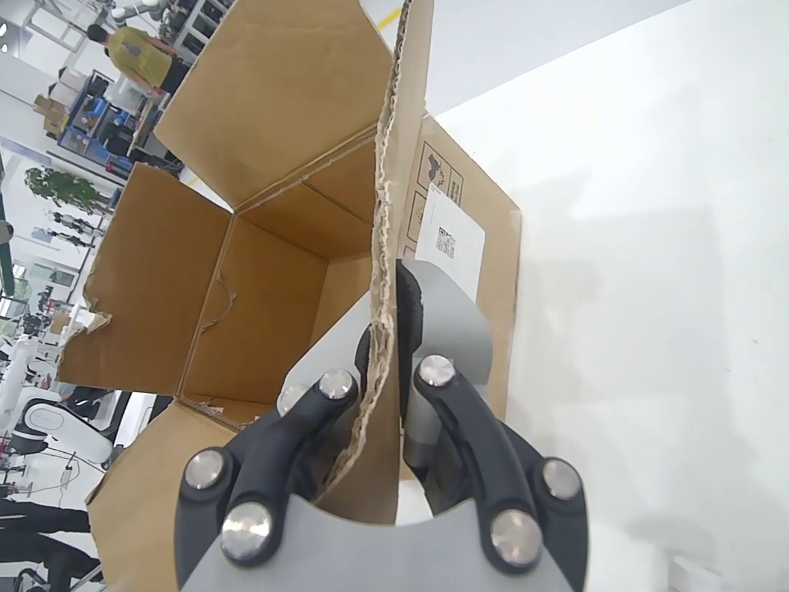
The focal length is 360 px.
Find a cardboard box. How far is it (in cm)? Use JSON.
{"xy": [295, 102], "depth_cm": 25.9}
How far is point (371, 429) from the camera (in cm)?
8.8
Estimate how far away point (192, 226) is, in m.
0.374
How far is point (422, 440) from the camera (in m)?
0.089
